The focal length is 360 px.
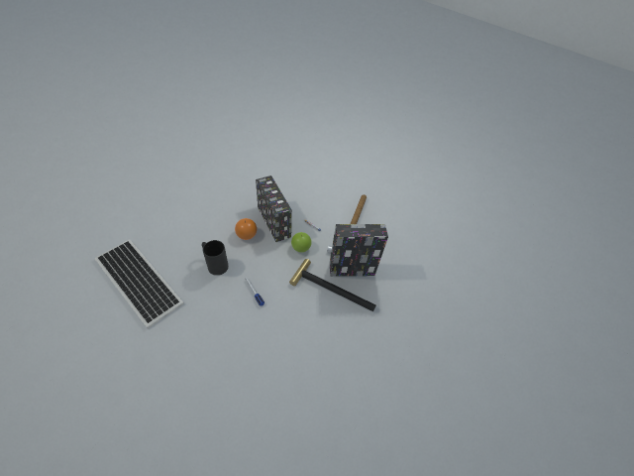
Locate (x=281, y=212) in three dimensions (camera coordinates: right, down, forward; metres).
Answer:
(-0.124, -0.089, 1.274)

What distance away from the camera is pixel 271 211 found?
1.294 m

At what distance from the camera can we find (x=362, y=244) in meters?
1.169

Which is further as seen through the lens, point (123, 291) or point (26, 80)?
point (26, 80)

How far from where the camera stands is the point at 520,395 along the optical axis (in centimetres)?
108.6

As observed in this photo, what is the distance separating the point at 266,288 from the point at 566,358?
100.5 cm

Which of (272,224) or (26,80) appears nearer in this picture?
(272,224)

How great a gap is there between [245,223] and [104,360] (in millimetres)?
610

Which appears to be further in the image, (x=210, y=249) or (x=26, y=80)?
(x=26, y=80)

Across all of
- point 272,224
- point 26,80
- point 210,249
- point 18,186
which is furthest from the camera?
point 26,80

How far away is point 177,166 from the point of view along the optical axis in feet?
5.315

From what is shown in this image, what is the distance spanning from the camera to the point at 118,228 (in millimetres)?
1376

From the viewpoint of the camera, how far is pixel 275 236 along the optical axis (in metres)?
1.357

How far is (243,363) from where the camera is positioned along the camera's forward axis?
1088 millimetres

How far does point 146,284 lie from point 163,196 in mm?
431

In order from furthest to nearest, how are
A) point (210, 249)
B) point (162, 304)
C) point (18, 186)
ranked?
1. point (18, 186)
2. point (210, 249)
3. point (162, 304)

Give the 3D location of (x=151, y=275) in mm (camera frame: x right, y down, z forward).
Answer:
(-567, 127, 1239)

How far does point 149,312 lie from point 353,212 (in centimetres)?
84.7

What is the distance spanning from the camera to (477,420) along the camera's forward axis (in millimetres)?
1032

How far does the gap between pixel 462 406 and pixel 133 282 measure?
43.49 inches

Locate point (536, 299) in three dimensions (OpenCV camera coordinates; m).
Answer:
(0.789, 0.223, 1.304)

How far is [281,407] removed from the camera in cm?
101.9

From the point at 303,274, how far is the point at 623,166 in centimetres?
178.6
